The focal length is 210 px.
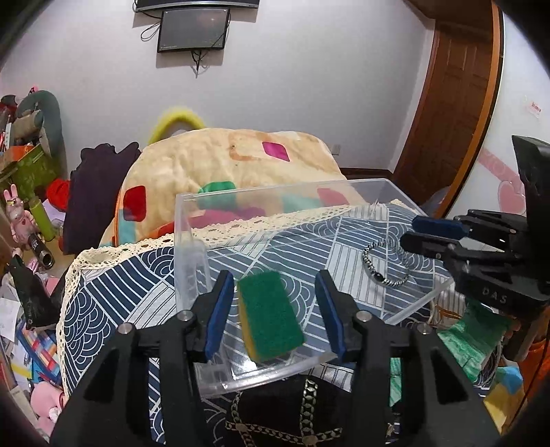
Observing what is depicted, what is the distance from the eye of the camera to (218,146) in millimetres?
577

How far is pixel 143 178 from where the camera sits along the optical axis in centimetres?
45.6

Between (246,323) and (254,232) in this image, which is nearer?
(246,323)

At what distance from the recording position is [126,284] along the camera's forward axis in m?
0.175

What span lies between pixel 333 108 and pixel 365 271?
5.280 ft

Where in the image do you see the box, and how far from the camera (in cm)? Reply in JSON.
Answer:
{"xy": [261, 193], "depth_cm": 20.3}

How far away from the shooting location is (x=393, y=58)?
1.224 metres

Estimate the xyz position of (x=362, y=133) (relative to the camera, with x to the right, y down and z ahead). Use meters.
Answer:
(0.808, -0.825, 1.722)

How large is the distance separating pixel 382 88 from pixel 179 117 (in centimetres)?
167.3

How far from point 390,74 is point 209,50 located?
1.525m

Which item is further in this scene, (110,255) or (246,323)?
(110,255)

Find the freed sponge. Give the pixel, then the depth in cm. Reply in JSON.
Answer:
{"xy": [270, 318], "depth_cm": 12.5}

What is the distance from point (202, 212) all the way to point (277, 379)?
15.6 cm

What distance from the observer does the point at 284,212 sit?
0.777 ft

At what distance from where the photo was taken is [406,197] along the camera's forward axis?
0.728ft

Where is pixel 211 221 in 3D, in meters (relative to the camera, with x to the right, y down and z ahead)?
(-0.064, -0.001, 0.205)

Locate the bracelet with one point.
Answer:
[387,265]

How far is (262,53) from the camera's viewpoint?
102.1 cm

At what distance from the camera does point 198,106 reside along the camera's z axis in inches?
44.58

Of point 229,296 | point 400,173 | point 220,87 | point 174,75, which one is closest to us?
point 229,296
